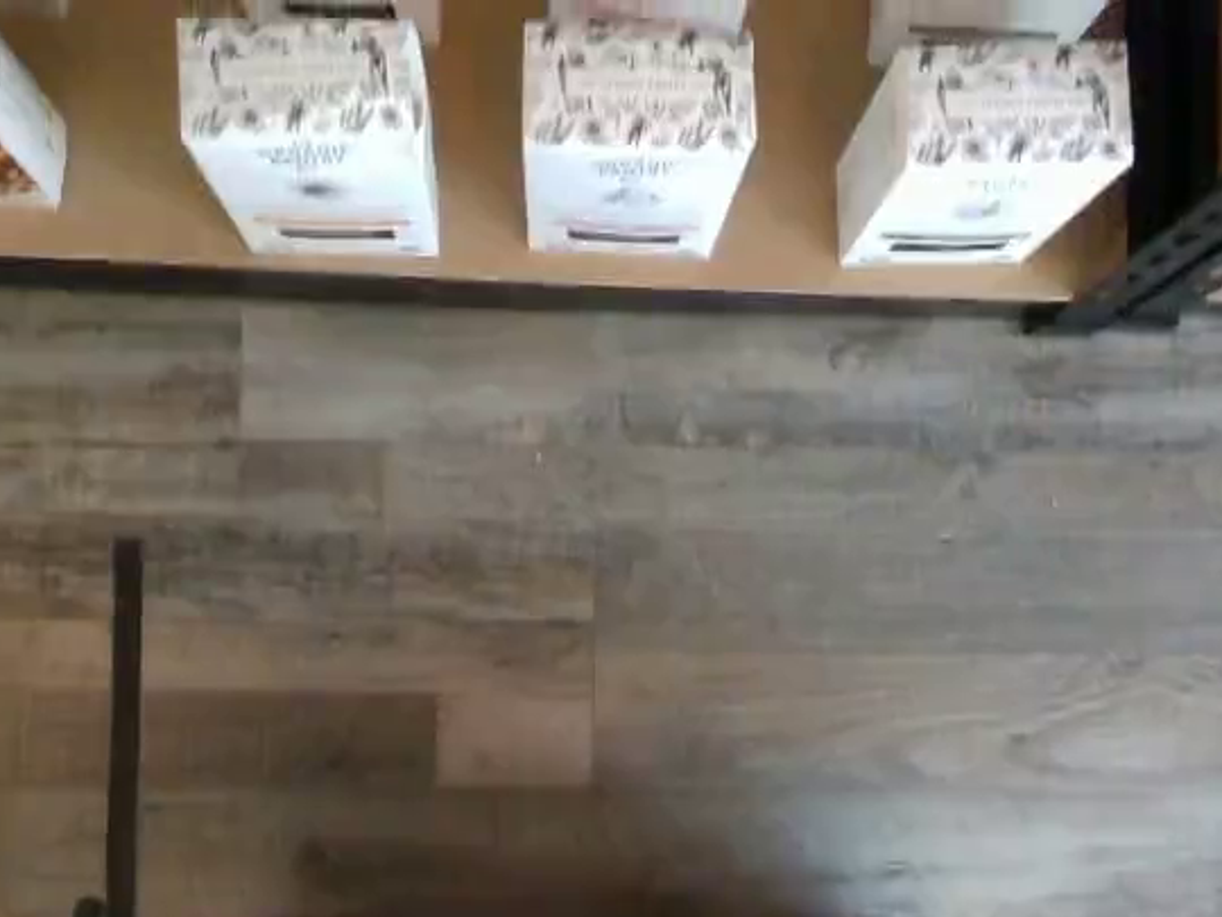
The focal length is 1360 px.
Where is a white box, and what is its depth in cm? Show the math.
Pixel: (304, 114)
Endpoints: (184, 138), (431, 138)
Apparent size = 431 - 184 = 247 px
Actual size ≈ 12.6 cm
Distance from the camera = focal length · actual size / apparent size = 1360 · 12.6 / 247 = 69.4 cm
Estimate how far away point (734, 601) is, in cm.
94.4
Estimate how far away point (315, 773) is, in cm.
92.1
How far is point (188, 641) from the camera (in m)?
0.927
